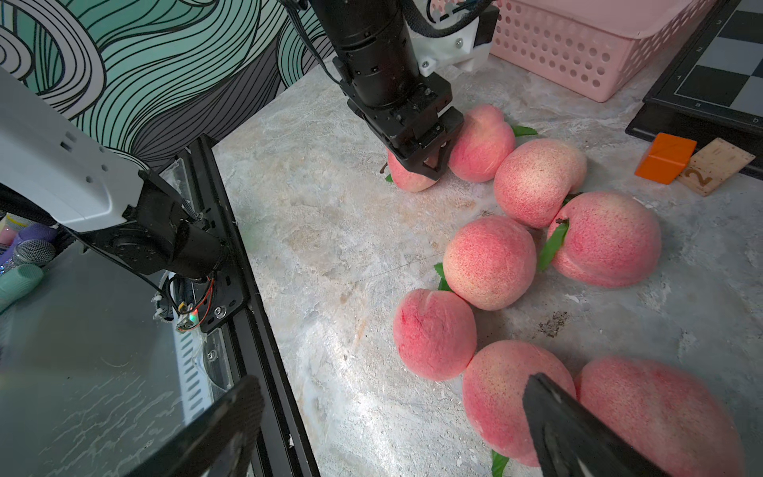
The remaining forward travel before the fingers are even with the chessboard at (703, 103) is 0.209 m.
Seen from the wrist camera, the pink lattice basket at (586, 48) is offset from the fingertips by 0.211 m right.
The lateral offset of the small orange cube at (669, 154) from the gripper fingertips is 0.256 m right.
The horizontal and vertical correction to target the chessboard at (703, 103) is 0.287 m right and 0.080 m up.
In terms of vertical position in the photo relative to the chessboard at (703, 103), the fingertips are further down.
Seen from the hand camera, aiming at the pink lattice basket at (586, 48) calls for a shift up.
